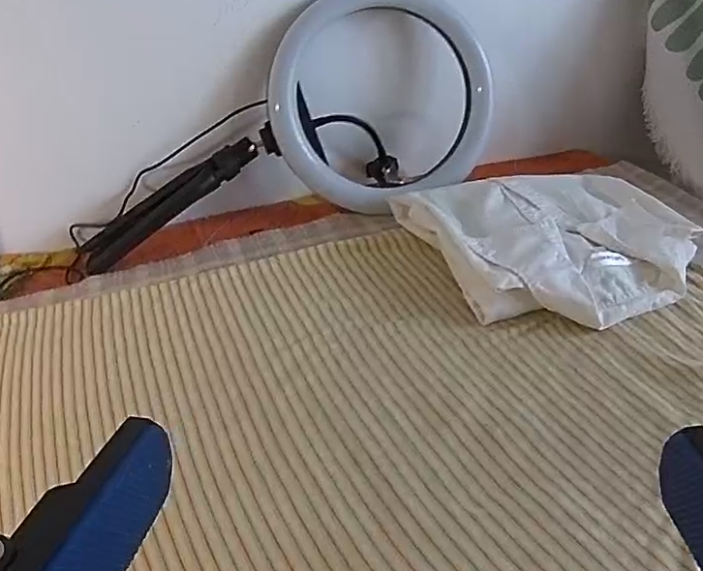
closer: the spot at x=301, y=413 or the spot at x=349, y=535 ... the spot at x=349, y=535
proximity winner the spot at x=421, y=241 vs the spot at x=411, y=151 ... the spot at x=421, y=241
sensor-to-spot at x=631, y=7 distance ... 71 cm
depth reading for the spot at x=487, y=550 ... 30 cm
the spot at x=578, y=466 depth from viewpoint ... 34 cm
